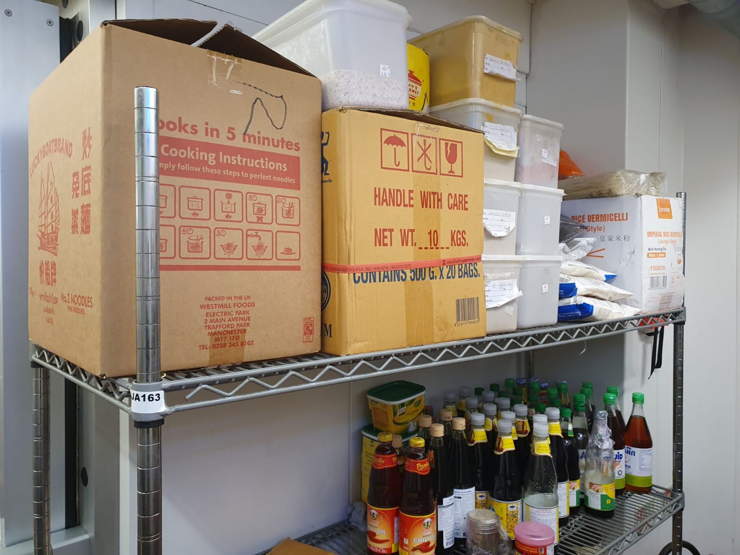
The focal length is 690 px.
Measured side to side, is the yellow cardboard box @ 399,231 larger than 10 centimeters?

Yes

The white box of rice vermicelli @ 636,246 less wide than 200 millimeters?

No

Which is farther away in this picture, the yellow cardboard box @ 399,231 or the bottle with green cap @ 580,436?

bottle with green cap

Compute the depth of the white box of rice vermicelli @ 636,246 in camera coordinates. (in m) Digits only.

1.547

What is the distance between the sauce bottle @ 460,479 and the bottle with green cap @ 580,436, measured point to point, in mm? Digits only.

365

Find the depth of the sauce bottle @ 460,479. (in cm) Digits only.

136.2

